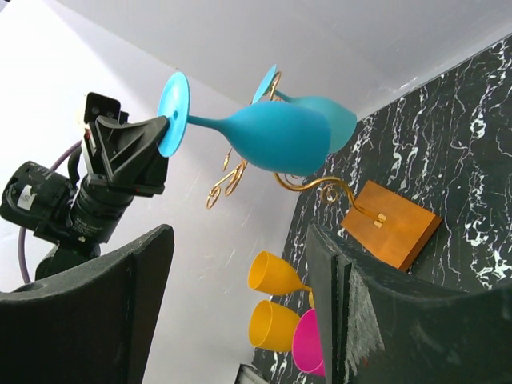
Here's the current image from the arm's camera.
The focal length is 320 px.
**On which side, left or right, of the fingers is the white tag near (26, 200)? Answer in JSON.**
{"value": "left"}

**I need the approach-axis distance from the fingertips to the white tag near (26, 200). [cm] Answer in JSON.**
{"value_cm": 13.7}

